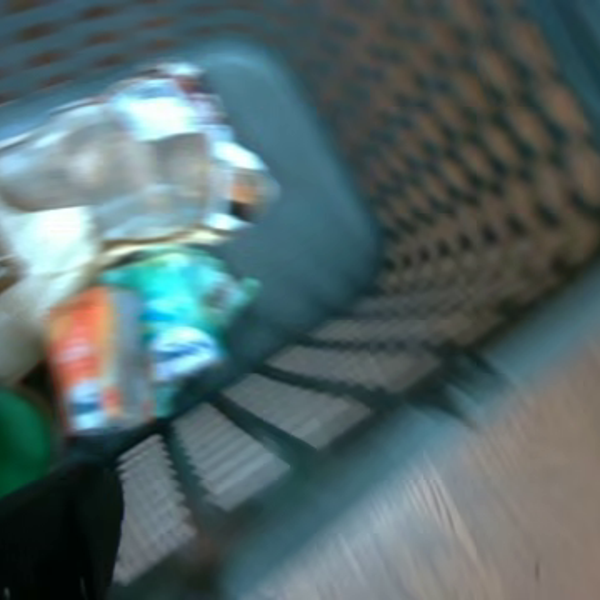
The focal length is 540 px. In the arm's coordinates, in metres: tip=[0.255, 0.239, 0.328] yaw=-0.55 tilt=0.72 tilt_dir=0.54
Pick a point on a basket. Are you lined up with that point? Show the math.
Basket: at (472, 130)
Going straight down, the gripper lands at: (222, 427)
Offset right in the picture ≈ 0.123 m
Offset up in the picture ≈ 0.165 m
Picture right, in the arm's axes = (cos(yaw), sin(yaw)) = (cos(-0.55), sin(-0.55)) = (0.853, -0.523)
Picture up, in the arm's axes = (-sin(yaw), cos(yaw)) = (0.523, 0.853)
Move = offset right · picture right + offset up · picture up = 0.123 · (0.853, -0.523) + 0.165 · (0.523, 0.853) = (0.191, 0.076) m
Goal = tip + move = (0.255, 0.239) + (0.191, 0.076) = (0.446, 0.315) m
Distance to move = √(0.191² + 0.076²) = 0.206 m
Lined up (within 0.02 m)? 0.206 ≥ 0.02, so no
